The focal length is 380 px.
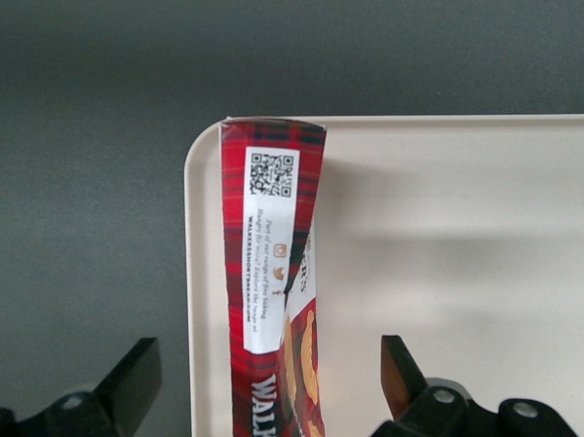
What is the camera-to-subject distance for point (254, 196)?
0.11 meters

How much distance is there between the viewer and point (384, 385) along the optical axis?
0.466ft

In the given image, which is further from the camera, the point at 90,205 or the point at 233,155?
the point at 90,205

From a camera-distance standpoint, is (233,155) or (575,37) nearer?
(233,155)

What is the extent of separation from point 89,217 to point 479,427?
237mm

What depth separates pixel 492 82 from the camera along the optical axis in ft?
0.78

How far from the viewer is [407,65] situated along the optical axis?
238 mm

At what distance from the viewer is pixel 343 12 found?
0.24m

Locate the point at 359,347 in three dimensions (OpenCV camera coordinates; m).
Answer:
(0.043, 0.084, 0.243)

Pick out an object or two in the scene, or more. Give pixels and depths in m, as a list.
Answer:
- cookie box (270, 290): 0.113 m
- cream-beige tray (469, 272): 0.241 m

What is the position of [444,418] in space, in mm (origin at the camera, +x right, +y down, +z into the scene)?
(38, 50, 94)

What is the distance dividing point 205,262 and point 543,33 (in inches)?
10.19

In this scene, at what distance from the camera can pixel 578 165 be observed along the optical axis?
0.782ft

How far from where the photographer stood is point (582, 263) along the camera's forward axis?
0.24m

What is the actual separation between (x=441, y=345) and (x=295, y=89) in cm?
19.0

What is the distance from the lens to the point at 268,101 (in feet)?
0.79

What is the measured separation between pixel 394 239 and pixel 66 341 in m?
0.22
